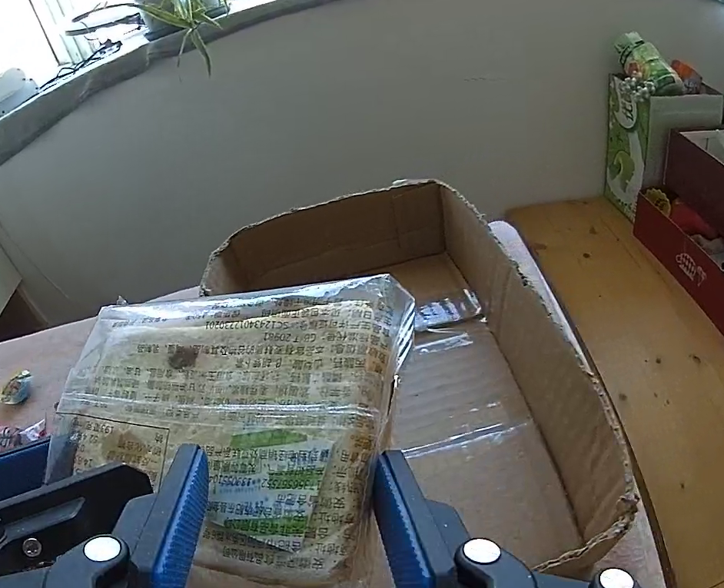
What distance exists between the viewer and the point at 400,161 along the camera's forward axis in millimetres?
761

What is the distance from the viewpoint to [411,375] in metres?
0.279

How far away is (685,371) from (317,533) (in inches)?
23.89

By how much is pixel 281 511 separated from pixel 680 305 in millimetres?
706

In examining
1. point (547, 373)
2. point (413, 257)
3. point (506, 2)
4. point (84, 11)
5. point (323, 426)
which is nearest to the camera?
point (323, 426)

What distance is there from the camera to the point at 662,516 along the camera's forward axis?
393 millimetres

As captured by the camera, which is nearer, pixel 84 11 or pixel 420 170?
pixel 420 170

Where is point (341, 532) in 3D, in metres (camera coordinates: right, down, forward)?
(-0.003, 0.056, 0.102)

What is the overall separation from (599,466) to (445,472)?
83 millimetres

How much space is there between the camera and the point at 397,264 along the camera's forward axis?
1.186 feet

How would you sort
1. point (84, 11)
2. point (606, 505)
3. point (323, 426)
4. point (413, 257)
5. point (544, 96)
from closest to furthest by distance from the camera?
point (323, 426), point (606, 505), point (413, 257), point (544, 96), point (84, 11)

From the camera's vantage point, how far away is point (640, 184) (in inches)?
27.38

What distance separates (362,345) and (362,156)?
26.32 inches

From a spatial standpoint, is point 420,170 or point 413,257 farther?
point 420,170

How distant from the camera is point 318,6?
592 millimetres

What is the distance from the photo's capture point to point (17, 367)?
1.211 ft

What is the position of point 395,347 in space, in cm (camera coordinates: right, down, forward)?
(0.9, 1.5, 13.0)

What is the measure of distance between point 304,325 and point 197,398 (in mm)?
38

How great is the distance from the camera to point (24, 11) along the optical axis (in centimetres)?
95.5

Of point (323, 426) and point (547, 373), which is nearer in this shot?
point (323, 426)

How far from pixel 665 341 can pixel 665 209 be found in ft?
0.739

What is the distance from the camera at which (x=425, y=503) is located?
0.312 ft

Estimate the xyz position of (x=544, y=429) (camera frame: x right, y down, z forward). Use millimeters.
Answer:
(96, 67, 226)
